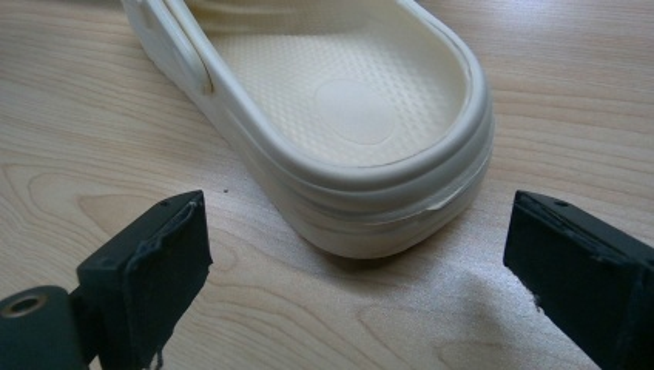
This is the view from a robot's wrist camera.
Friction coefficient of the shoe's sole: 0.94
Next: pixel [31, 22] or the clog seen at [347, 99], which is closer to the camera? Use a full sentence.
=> Of the two, pixel [31, 22] and the clog seen at [347, 99], the one nearest the camera is the clog seen at [347, 99].
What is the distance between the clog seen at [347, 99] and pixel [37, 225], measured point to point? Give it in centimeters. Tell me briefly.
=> Straight-line distance, the clog seen at [347, 99] to pixel [37, 225]: 17.2 cm.
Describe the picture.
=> A cream-coloured clog sits on a light wood-grain surface, with its heel between the two dark jaws of a gripper.
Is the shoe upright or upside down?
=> The shoe is upright, with its sole on the surface.
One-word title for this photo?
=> Clog
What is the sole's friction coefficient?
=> The sole's friction coefficient is 0.94.
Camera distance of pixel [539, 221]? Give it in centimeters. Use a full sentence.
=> In this image, the depth of pixel [539, 221] is roughly 7.7 cm.
